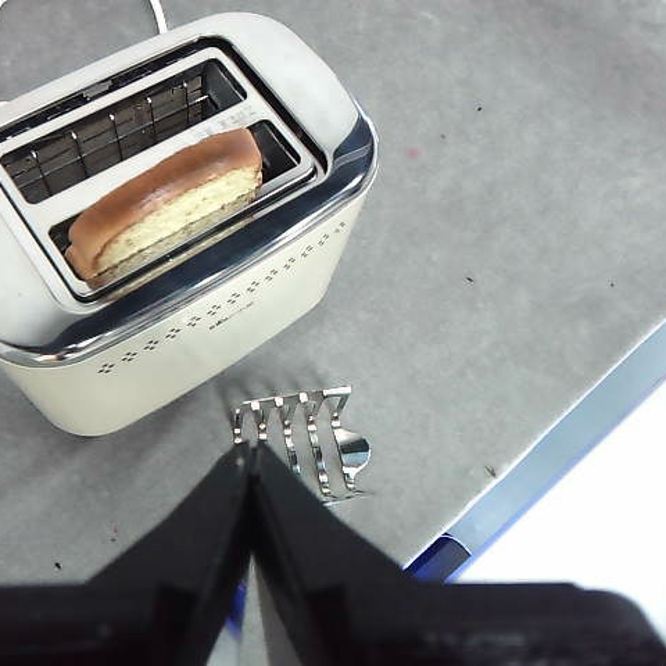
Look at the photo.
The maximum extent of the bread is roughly 0.108m.
